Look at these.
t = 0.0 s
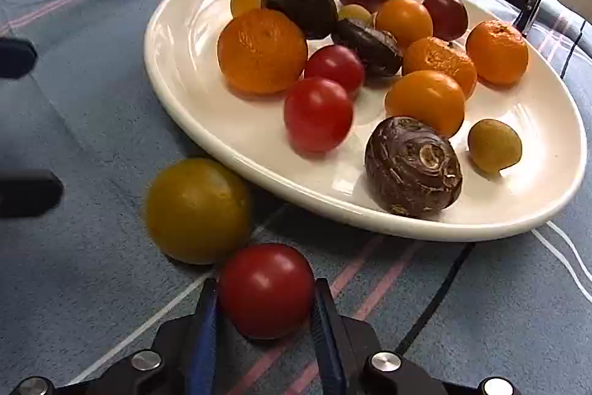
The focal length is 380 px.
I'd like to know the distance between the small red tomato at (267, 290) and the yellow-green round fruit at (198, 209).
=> around 3.3 cm
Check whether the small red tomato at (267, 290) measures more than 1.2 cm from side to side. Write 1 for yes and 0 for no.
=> 1
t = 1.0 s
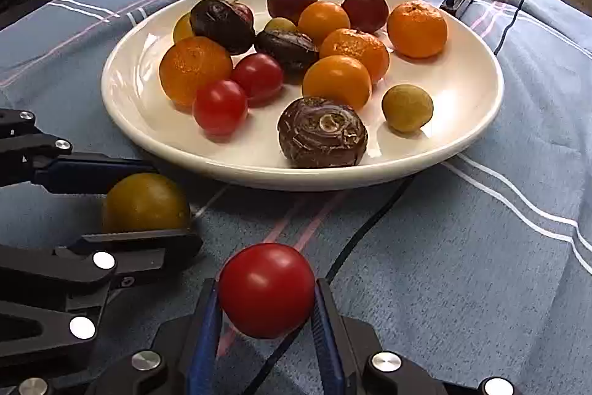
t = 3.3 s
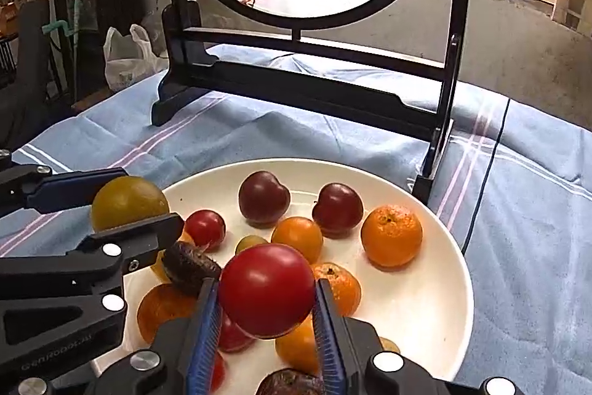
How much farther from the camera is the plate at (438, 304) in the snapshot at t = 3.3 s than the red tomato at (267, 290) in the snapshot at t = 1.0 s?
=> 11.8 cm
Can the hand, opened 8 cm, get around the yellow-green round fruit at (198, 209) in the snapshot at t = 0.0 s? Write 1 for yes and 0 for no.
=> 1
